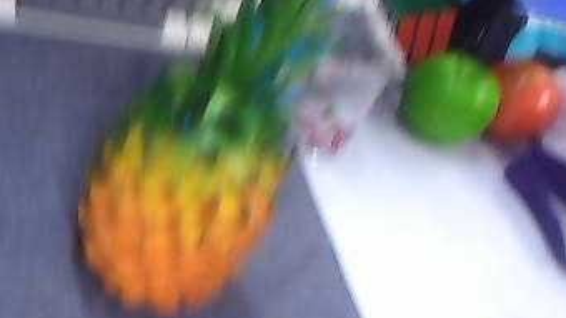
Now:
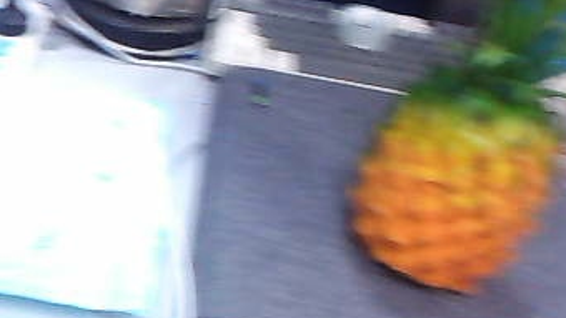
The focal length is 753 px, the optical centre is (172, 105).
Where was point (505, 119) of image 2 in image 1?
[230, 154]
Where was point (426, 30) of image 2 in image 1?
out of view
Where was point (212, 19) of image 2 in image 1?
out of view
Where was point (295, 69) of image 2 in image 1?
[18, 14]
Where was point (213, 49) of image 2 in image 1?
out of view
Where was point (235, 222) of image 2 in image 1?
out of view
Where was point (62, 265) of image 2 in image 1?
out of view
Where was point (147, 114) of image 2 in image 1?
out of view
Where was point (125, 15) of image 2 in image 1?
out of view
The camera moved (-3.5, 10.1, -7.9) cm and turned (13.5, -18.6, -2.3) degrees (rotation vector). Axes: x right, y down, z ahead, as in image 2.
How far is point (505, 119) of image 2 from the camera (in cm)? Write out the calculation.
In image 1: (230, 154)
Lens distortion: small
Corrected for the turn = (230, 154) rotated by (-13.5, 18.6, 2.3) degrees = (496, 360)
Disparity in y = 360 − 119 = 241 px
Pixels from centre = 360 − 105 = 255 px
Depth = (focal length × move down − pixels from centre × move ahead) / disparity = (753 × 10.1 − 255 × (-7.9)) / 241 = (7605.3 − (-2014.5)) / 241 = 9619.8 / 241 = 39.9 cm
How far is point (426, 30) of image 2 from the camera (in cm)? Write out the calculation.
In image 1: out of view, so can't triangulate
Depth by eye ≈ 74.0 cm
